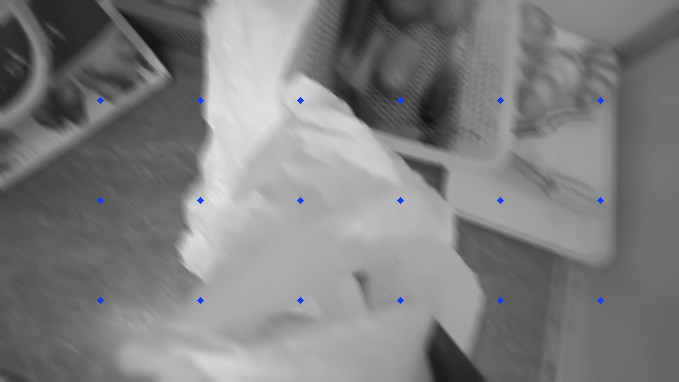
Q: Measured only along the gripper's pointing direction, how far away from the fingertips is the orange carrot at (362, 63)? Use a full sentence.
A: To be level with the orange carrot at (362, 63), the gripper must still advance 0.349 m.
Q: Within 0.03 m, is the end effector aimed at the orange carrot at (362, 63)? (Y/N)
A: N
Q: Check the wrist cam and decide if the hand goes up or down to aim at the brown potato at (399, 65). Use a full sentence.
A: In my own camera frame, to point at the brown potato at (399, 65) I have to go up.
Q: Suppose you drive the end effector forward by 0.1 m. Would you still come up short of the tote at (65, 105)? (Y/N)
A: Y
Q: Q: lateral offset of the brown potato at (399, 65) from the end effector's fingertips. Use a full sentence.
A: The TCP must translate sideways to align with the brown potato at (399, 65), by 0.090 m right.
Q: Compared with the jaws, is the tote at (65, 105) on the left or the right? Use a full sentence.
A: Measured against the claw, the tote at (65, 105) lies left.
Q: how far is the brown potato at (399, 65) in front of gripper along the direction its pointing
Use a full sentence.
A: In the pointing direction, the distance still to close between the jaws and the brown potato at (399, 65) is 0.333 m.
